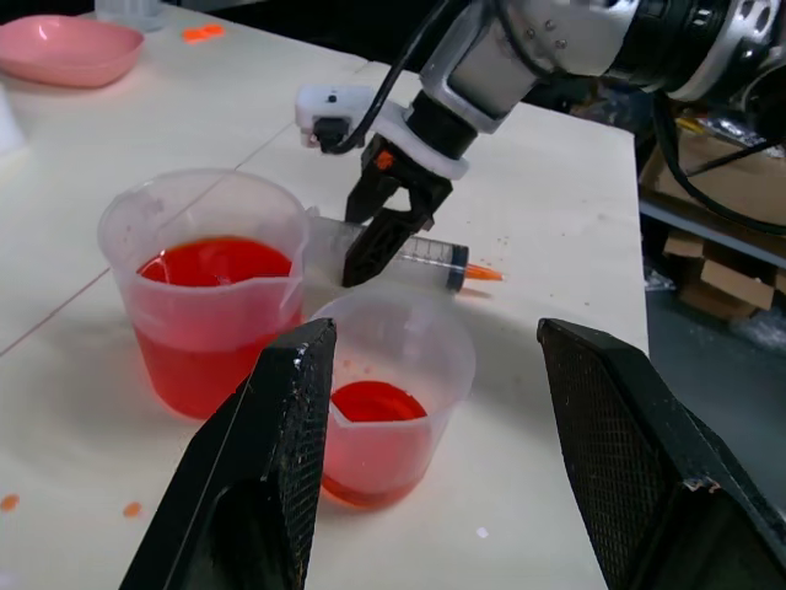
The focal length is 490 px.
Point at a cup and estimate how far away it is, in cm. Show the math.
Position in the image: (394, 365)
Endpoints: (391, 289), (403, 496)
Span in the image = sqrt((403 - 391)^2 + (496 - 289)^2) = 207 px
Actual span: about 10.8 cm
Distance from the camera = focal length * actual span / span in the image = 490 * 10.8 / 207 = 25.6 cm
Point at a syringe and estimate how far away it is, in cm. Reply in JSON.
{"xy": [424, 263], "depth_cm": 35.0}
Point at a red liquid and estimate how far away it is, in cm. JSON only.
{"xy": [194, 381], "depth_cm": 24.3}
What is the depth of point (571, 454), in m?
0.09
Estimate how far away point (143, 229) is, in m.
0.25
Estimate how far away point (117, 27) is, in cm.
57.6
